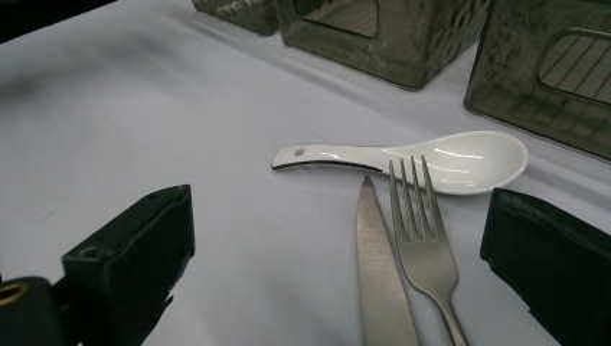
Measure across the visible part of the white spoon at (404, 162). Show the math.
Real size: about 13.0 cm
Edges: (273, 162), (526, 162)
Apparent size = 526 - 273 = 253 px
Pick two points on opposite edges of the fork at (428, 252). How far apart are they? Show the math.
Real size: about 2.3 cm
Edges: (400, 261), (449, 247)
Apparent size = sqrt((449 - 400)^2 + (261 - 247)^2) = 51 px
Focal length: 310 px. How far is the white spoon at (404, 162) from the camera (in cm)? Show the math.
Distance = focal length * real size / apparent size = 310 * 13.0 / 253 = 15.9 cm
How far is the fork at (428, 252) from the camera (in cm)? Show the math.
Distance = focal length * real size / apparent size = 310 * 2.3 / 51 = 14.0 cm
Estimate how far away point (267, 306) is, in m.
0.141
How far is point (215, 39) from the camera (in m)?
0.331
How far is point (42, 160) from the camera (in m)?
0.240
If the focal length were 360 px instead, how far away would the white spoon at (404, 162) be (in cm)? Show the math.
Distance = focal length * real size / apparent size = 360 * 13.0 / 253 = 18.5 cm
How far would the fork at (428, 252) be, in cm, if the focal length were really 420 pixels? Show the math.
Distance = focal length * real size / apparent size = 420 * 2.3 / 51 = 18.9 cm
